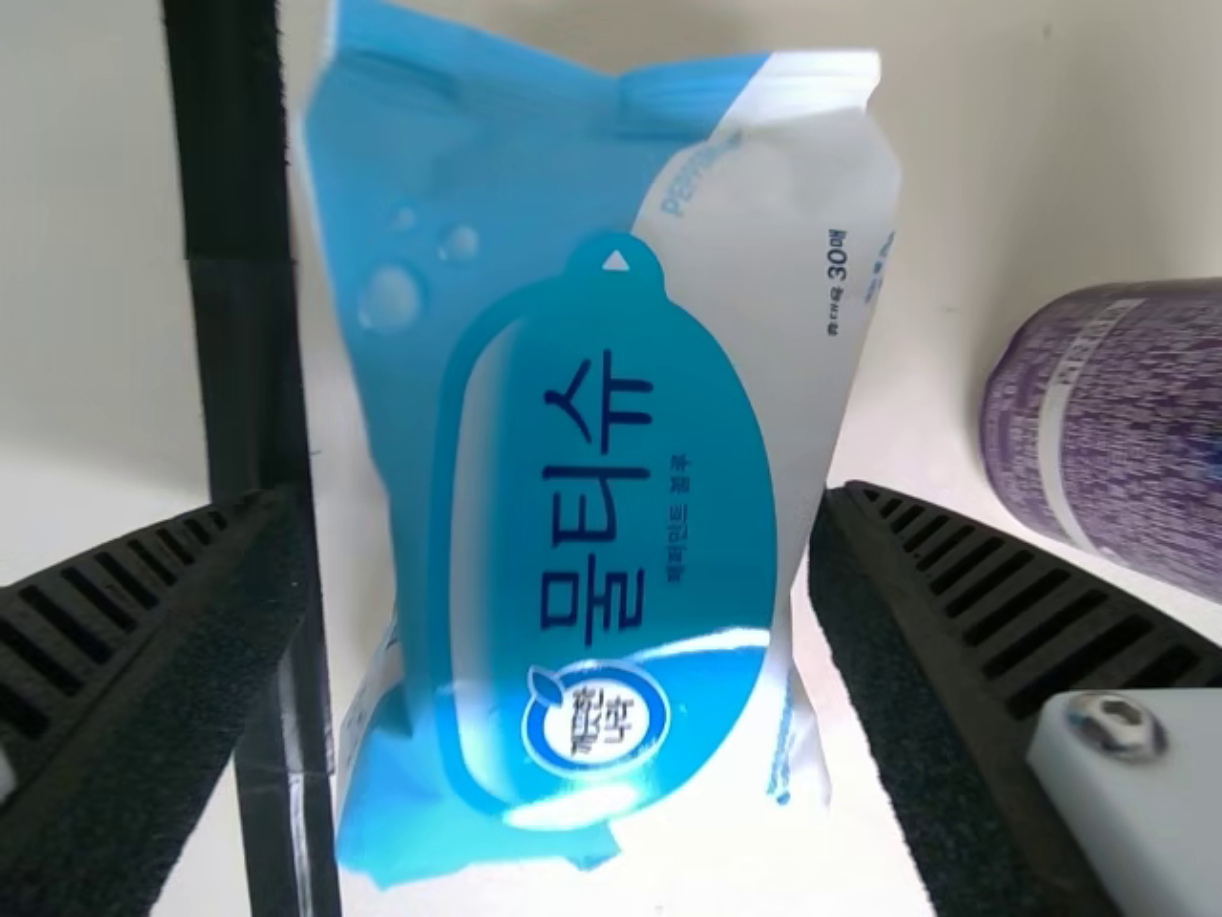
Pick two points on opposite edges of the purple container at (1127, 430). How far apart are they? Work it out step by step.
Actual span ≈ 5.3 cm
Opposite edges: (1100, 287), (1100, 554)
Apparent span = 554 - 287 = 267 px
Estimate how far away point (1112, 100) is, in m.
0.155
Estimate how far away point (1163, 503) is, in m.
0.118
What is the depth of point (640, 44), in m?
0.140
